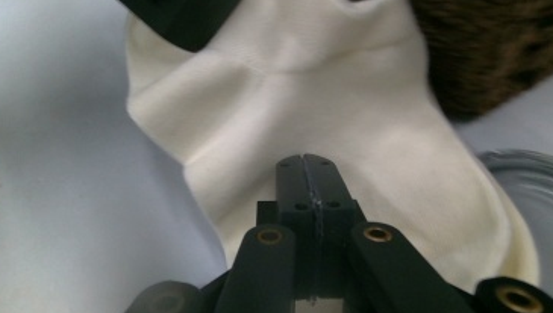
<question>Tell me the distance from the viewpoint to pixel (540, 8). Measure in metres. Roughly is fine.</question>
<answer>0.09 m.</answer>
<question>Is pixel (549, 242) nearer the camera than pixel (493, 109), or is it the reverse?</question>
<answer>Pixel (549, 242).</answer>
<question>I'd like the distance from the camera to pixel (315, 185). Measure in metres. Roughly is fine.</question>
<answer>0.08 m.</answer>
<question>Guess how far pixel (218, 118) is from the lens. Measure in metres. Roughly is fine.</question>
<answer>0.09 m.</answer>
